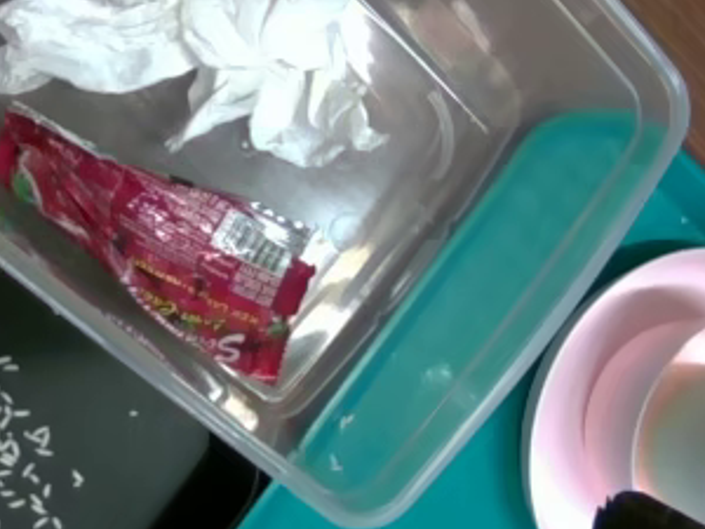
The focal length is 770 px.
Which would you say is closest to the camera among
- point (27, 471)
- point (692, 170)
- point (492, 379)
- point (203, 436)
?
point (492, 379)

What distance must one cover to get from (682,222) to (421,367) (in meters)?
0.159

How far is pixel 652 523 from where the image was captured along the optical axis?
0.091 meters

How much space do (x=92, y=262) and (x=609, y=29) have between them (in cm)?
19.7

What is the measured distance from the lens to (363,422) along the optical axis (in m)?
0.346

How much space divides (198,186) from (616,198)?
0.503 feet

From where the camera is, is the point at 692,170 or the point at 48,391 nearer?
the point at 48,391

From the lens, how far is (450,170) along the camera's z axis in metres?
0.350

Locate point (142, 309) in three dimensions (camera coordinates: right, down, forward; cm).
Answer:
(-8.0, 1.7, 28.1)

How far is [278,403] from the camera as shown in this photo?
0.329 m

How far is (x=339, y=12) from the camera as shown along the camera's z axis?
0.273 m

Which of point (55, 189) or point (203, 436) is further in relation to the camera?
point (203, 436)

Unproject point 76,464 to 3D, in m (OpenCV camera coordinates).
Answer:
(-0.113, 0.082, 0.302)

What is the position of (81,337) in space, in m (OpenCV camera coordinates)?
(-0.110, 0.030, 0.299)

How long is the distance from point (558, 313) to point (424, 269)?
9.5 cm

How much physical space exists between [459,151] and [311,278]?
90 millimetres

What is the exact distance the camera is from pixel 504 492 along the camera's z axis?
378mm

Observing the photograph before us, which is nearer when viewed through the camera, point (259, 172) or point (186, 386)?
point (186, 386)

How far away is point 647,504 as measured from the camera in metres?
0.093

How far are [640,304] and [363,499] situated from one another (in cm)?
19.5

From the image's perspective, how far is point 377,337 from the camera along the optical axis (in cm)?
33.9

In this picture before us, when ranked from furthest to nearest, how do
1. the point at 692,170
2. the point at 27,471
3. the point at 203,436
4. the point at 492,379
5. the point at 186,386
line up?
the point at 692,170
the point at 203,436
the point at 27,471
the point at 492,379
the point at 186,386

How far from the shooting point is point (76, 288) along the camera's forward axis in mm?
271
